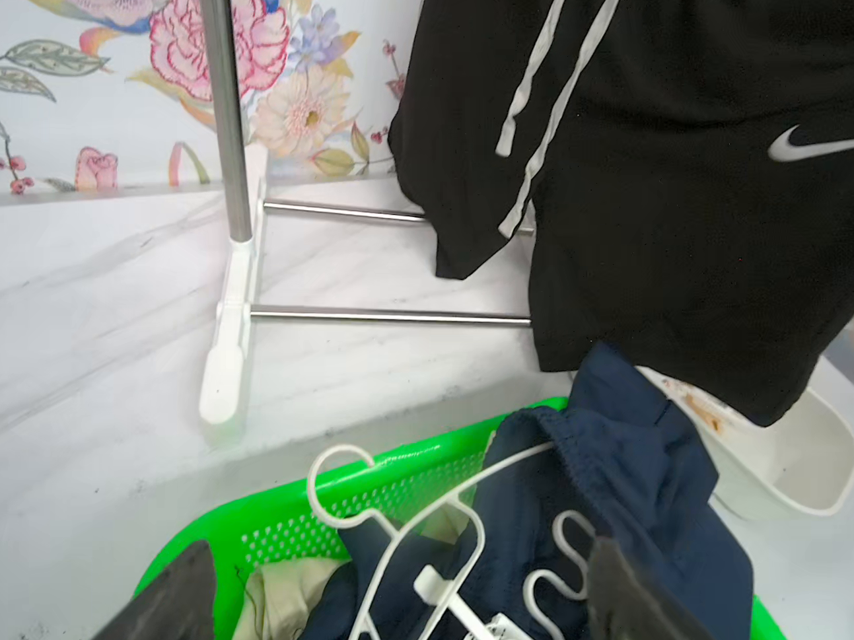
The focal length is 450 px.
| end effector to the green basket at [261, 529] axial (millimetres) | 130 |
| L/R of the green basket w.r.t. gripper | left |
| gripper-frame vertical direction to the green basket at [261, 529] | down |
